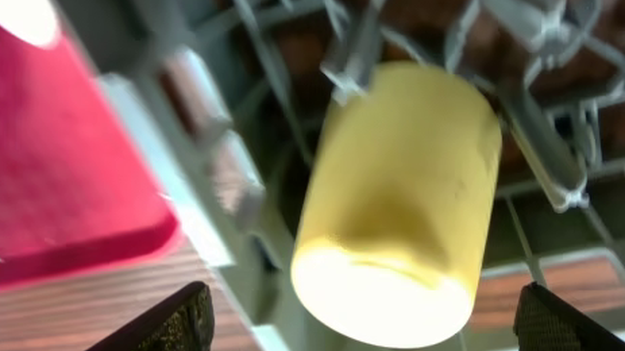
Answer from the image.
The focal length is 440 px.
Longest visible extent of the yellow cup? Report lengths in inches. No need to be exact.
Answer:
~4 inches
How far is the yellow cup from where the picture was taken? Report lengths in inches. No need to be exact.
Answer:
~5 inches
